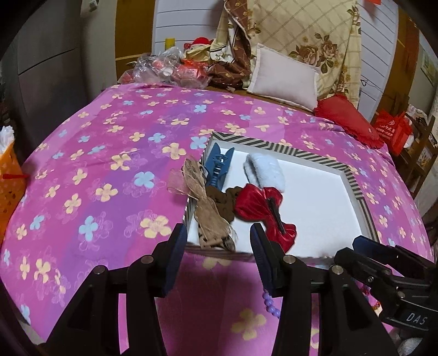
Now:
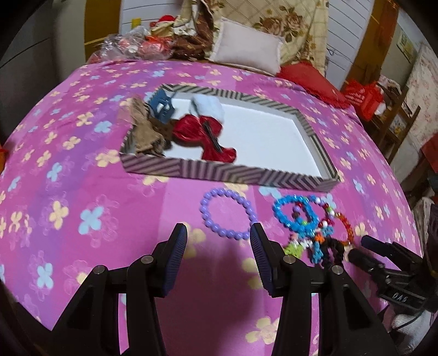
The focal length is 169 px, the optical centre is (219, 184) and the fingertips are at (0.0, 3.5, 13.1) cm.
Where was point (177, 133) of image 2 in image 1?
[240, 210]
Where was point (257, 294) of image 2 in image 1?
out of view
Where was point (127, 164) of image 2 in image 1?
[188, 248]
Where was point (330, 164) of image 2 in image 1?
[372, 227]
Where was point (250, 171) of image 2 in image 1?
[314, 259]
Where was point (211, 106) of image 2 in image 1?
[272, 173]
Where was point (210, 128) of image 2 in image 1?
[273, 204]
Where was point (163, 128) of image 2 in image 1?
[223, 201]
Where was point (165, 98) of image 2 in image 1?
[220, 157]
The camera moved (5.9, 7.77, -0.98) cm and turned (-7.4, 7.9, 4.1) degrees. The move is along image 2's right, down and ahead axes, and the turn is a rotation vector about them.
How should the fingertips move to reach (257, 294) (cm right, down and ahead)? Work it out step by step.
Match in image 1: out of view, so can't triangulate
Estimated depth ~ 14.8 cm
Right of the camera ~ 4.1 cm
Down from the camera ~ 11.8 cm
Offset = (right, down, depth) - fingertips = (4.1, 11.8, 14.8) - (0.0, 3.5, 13.1) = (4.1, 8.3, 1.7) cm
If I closed now, would that point be between the fingertips? no
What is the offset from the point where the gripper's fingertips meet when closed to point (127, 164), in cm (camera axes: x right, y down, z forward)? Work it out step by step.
Match in image 1: (188, 248)
Lens distortion: too large to triangulate
Estimated depth ~ 19.1 cm
Right of the camera ~ -11.7 cm
Down from the camera ~ -2.5 cm
Offset = (right, down, depth) - fingertips = (-11.7, -2.5, 19.1) - (0.0, 3.5, 13.1) = (-11.7, -6.0, 6.0) cm
If I closed now, would that point be between the fingertips? no
